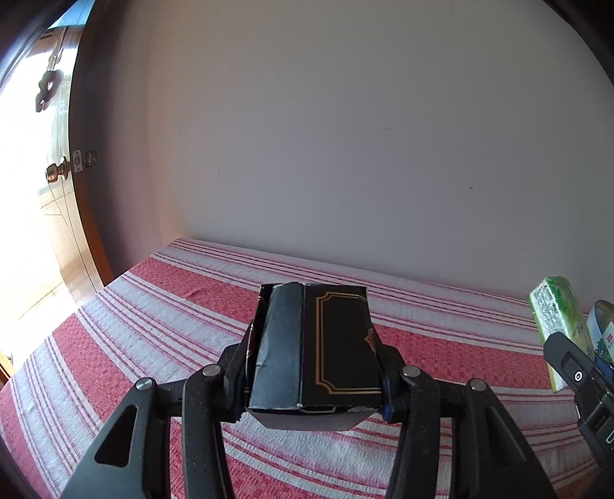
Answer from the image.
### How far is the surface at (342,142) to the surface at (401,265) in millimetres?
189 mm

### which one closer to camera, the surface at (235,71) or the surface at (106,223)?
the surface at (235,71)

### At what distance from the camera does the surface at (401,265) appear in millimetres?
325 mm

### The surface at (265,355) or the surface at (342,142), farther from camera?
the surface at (342,142)

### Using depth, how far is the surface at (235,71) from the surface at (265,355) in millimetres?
384 mm

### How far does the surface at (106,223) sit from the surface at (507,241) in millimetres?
990 mm

